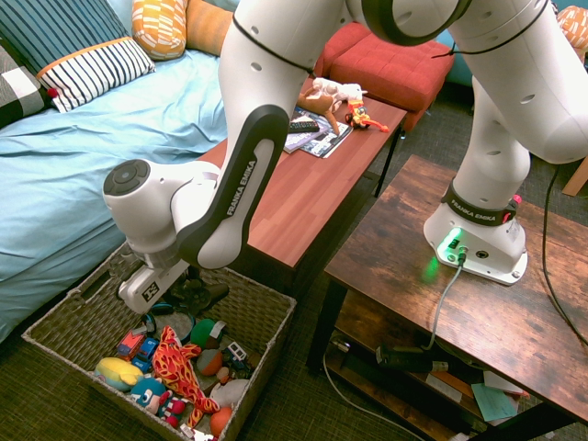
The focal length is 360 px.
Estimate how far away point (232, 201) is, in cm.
46.6
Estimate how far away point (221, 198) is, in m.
0.464
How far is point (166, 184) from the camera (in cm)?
51.7
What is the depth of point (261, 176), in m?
0.468
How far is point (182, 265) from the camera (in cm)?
67.2
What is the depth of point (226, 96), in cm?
44.5
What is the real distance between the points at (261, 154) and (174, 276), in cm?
33.5
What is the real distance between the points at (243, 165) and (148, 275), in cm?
28.7
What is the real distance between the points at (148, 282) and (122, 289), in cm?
4.1
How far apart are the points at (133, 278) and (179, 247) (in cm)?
9.0
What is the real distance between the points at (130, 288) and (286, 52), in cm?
43.3
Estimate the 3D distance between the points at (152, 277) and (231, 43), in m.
0.395
